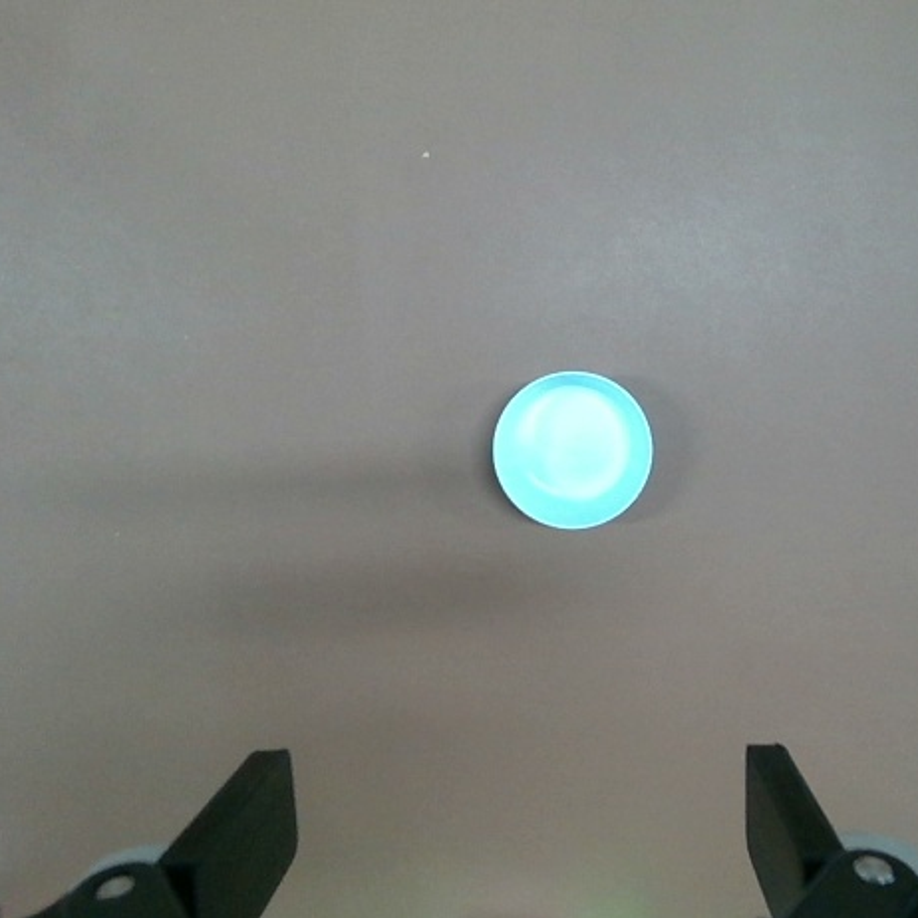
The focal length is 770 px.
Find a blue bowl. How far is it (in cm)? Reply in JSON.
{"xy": [571, 450], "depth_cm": 59.9}
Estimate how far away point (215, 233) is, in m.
0.584
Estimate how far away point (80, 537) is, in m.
0.625
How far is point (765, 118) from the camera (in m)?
0.569
